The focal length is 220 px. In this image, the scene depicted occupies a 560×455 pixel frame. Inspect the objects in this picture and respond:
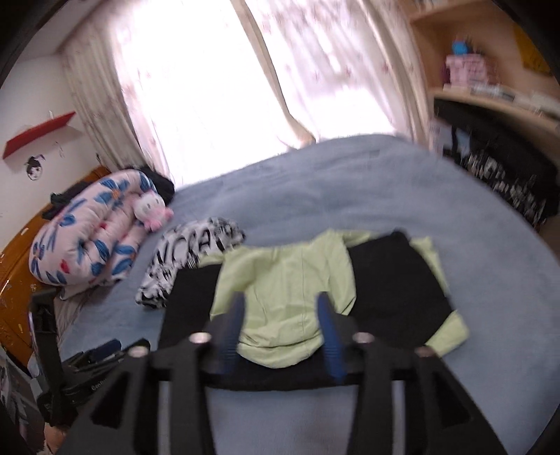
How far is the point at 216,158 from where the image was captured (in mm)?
1265

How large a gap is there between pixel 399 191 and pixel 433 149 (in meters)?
0.895

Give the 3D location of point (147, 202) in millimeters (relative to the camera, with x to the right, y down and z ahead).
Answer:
(-650, -190, 893)

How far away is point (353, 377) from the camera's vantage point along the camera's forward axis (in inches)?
2.44

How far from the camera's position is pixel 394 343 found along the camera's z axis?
25.8cm

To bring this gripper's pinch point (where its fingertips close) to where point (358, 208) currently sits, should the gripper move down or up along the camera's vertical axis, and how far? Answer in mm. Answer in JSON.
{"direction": "up", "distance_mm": 129}

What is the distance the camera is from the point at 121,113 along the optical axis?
39.01 inches

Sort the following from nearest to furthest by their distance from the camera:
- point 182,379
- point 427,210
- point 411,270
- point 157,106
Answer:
point 182,379
point 411,270
point 427,210
point 157,106

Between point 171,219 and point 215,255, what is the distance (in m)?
0.596

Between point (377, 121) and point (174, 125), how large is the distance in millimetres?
1276

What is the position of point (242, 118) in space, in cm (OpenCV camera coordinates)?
(-22.9, -73.3, 111.7)

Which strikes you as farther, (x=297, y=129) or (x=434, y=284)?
(x=297, y=129)

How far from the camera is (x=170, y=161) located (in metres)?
1.236

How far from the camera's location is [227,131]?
1164mm

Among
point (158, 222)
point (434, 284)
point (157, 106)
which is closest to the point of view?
point (434, 284)

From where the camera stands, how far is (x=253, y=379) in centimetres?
28.8

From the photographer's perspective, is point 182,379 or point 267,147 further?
point 267,147

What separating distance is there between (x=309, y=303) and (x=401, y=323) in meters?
0.164

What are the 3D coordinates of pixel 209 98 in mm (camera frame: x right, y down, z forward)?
(-424, -855, 1023)

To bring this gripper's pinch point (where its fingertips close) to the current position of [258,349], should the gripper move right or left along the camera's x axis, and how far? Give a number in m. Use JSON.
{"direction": "left", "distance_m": 0.036}

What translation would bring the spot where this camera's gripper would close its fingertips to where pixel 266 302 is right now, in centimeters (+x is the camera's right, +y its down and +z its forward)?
(-2.9, 8.0, 26.7)

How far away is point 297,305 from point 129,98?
1611mm

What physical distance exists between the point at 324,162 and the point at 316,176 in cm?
15.6

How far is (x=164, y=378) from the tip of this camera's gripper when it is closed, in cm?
8.3

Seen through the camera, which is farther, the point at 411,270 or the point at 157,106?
the point at 157,106

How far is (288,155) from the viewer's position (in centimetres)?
111.8

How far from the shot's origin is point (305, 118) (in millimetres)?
1106
